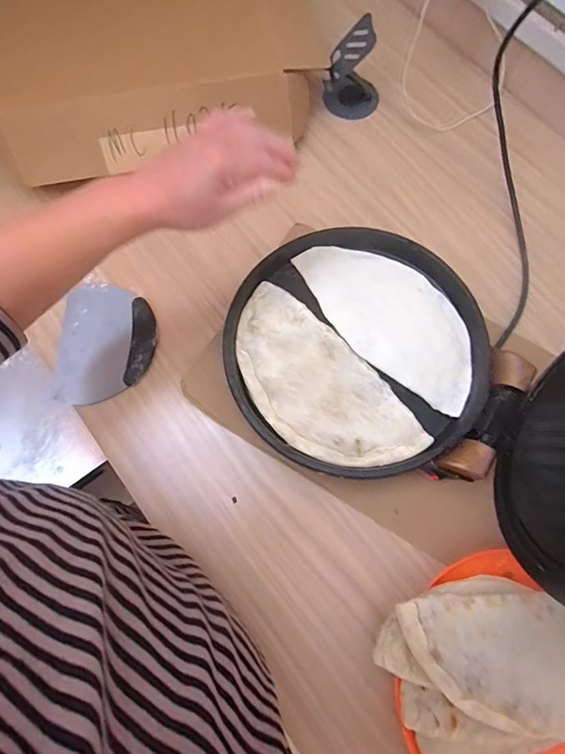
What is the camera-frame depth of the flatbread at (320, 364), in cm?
46.5
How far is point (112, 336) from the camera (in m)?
0.518
